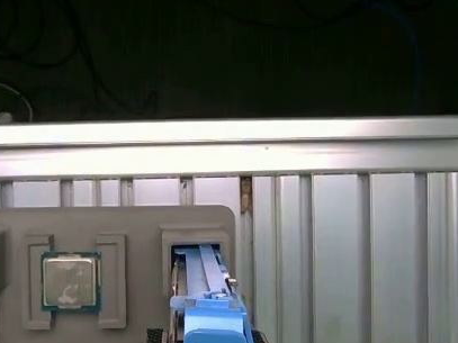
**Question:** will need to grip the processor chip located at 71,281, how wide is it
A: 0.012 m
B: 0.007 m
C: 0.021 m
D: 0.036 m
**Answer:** D: 0.036 m

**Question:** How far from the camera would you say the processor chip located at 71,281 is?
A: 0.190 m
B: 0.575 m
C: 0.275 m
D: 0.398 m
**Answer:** C: 0.275 m

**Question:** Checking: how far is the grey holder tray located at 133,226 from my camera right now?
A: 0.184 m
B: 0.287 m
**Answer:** B: 0.287 m

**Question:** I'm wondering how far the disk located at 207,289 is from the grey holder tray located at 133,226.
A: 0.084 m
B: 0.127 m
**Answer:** B: 0.127 m

